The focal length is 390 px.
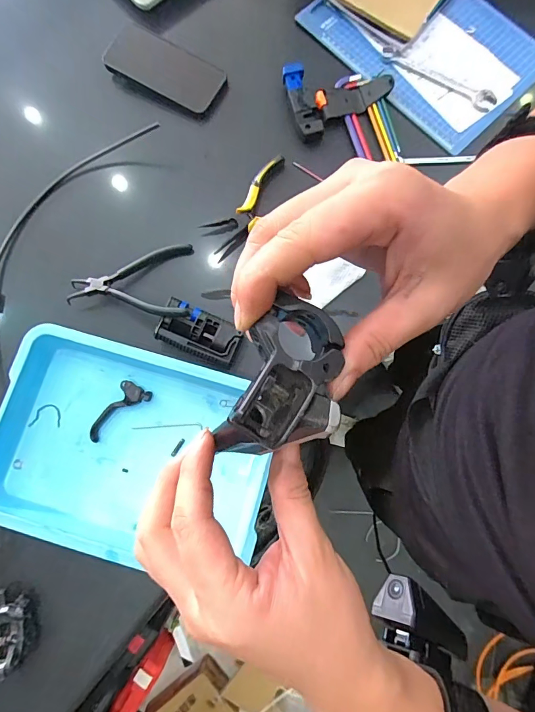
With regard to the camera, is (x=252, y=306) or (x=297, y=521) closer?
(x=252, y=306)

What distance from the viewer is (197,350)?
1.557 ft

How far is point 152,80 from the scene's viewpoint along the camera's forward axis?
0.545 metres

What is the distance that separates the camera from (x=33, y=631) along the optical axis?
43.6 centimetres

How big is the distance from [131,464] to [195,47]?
2.106ft

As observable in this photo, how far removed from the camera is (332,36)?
1.875 feet

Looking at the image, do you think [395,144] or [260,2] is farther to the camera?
[260,2]

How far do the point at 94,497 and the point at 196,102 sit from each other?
1.739 ft

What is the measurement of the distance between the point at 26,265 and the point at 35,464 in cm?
26.1

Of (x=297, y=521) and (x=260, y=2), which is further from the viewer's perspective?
(x=260, y=2)

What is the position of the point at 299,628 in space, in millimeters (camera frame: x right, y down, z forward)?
(14, 120, 172)

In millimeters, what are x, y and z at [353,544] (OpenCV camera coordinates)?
(269, 588, 1214)

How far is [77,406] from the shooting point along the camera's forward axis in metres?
0.487

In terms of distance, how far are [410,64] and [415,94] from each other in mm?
48

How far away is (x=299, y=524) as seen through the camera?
0.191m

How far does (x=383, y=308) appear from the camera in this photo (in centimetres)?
17.2

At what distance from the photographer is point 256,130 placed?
540 millimetres

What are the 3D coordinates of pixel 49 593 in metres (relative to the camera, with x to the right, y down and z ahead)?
(-0.288, 0.316, 0.523)

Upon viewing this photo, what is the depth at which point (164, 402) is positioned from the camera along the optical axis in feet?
1.577

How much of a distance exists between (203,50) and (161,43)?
0.370 feet

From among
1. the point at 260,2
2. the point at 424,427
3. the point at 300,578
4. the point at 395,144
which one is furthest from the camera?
the point at 260,2

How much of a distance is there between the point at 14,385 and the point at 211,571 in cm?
40.9

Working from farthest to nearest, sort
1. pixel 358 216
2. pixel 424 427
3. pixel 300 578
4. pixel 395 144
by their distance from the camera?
pixel 395 144, pixel 424 427, pixel 300 578, pixel 358 216
